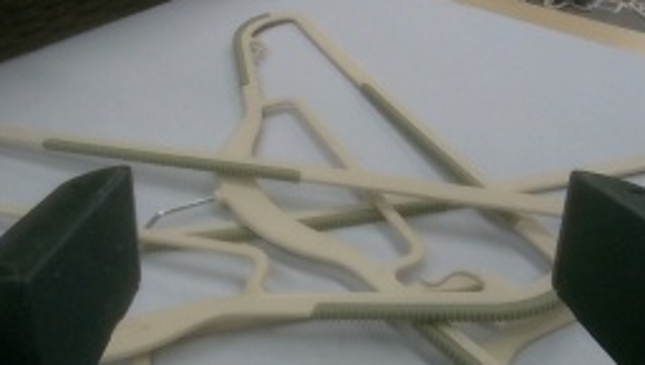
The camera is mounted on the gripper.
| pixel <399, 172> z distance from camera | 11.5 in |
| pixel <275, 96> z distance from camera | 13.9 in |
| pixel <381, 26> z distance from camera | 17.0 in |
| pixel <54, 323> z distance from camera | 2.7 in |
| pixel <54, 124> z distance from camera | 12.8 in |
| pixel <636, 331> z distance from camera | 3.4 in |
